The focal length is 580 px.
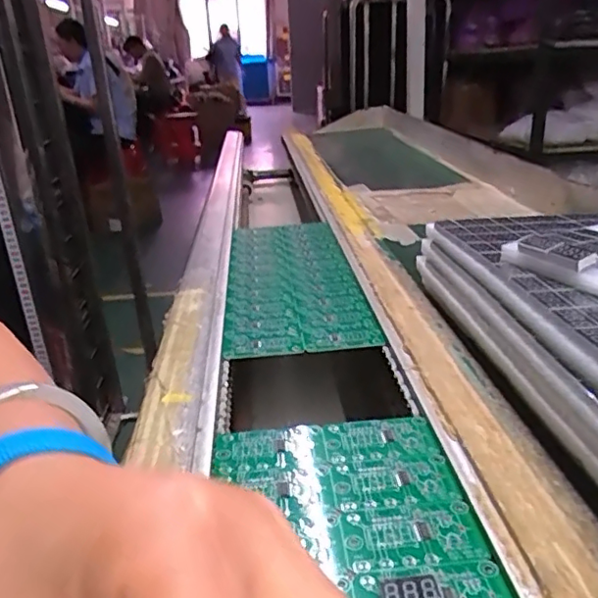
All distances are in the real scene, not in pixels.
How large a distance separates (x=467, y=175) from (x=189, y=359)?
2.879ft

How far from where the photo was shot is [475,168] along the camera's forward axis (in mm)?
1149

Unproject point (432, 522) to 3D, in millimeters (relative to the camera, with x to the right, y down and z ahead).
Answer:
(63, 106, 275)

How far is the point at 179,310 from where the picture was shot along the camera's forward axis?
0.525 metres

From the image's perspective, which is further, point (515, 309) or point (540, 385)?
point (515, 309)

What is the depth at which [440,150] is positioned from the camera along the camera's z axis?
1.411 metres

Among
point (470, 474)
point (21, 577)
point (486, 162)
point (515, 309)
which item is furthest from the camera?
point (486, 162)

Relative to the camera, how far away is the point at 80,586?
0.118 metres

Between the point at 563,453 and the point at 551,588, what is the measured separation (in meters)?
0.078

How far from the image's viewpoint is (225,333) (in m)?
0.490

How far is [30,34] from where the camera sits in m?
1.078

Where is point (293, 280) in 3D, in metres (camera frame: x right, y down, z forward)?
(-0.006, -0.019, 0.616)

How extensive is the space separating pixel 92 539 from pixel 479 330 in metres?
0.319

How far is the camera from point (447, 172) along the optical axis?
127.8 centimetres

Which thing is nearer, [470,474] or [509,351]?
[470,474]

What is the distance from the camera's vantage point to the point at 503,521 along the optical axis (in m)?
0.263

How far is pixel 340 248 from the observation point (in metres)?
0.721

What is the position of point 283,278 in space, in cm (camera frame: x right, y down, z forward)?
(-1.6, -2.2, 62.4)

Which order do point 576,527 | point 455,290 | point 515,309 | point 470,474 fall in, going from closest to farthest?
1. point 576,527
2. point 470,474
3. point 515,309
4. point 455,290

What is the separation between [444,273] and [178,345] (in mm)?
218

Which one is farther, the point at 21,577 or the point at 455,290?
the point at 455,290

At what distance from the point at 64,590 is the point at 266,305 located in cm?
43.3

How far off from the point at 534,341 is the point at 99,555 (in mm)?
265
